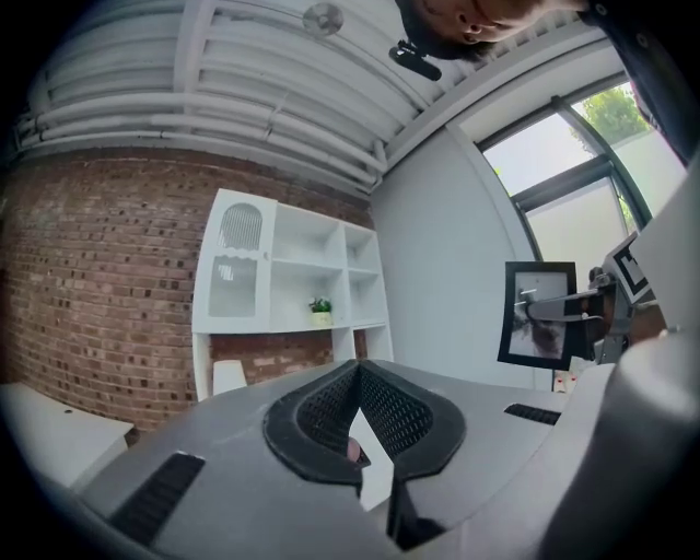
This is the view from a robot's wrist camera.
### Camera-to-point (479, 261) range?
Estimated at 85.7 cm.

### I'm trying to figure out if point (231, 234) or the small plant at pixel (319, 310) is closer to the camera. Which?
That would be point (231, 234).

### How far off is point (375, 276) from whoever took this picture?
It's roughly 111.6 cm from the lens.

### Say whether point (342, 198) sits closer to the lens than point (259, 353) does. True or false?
False

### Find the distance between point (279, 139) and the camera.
I'd say 90.8 cm.

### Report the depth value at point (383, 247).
154.7 cm or so.

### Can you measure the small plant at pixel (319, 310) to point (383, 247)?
It comes to 91.1 cm.

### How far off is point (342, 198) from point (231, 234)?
Looks like 116.2 cm.

